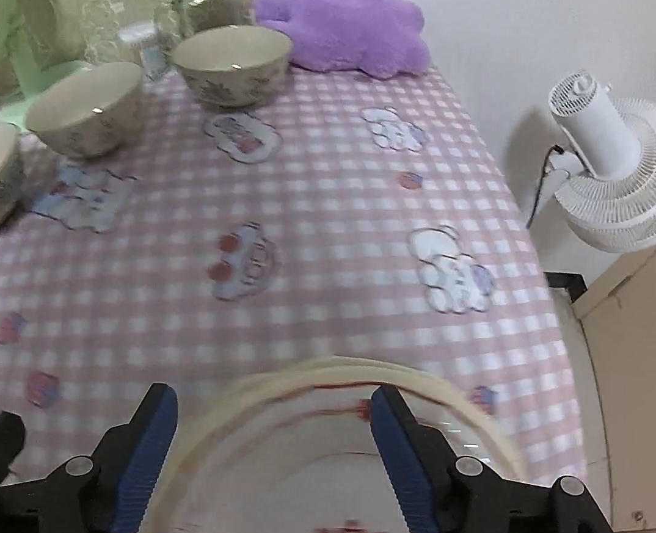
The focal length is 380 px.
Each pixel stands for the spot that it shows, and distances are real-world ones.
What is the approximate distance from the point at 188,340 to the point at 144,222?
4.55 inches

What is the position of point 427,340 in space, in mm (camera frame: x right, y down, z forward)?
(69, 50, 251)

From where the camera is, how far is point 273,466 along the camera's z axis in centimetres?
16.3

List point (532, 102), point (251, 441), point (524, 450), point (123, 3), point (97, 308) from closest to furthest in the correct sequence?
point (251, 441), point (524, 450), point (97, 308), point (123, 3), point (532, 102)

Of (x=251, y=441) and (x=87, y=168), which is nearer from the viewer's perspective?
(x=251, y=441)

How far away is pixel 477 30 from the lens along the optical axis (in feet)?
1.574

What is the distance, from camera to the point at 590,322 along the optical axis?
1093 millimetres

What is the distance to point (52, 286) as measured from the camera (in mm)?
239

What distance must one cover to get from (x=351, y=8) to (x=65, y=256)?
417 millimetres

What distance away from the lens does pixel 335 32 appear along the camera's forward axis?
396 mm

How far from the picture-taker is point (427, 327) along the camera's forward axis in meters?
0.256

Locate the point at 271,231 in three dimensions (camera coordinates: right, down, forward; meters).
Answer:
(-0.043, -0.027, 0.288)

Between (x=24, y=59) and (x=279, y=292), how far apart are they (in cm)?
47.6

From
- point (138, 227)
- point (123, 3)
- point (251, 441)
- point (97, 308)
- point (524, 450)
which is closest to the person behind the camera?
point (251, 441)

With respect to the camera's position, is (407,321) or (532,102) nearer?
(407,321)

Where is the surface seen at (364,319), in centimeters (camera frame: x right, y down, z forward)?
(2.5, 3.6, 25.4)

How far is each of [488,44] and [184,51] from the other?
1.534 feet

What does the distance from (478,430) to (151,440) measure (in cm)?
15.6

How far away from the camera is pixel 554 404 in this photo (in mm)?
232

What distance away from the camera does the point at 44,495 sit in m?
0.050

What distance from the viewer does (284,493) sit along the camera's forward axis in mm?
162

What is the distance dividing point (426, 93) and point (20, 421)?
506 mm

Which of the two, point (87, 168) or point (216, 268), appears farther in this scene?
point (87, 168)
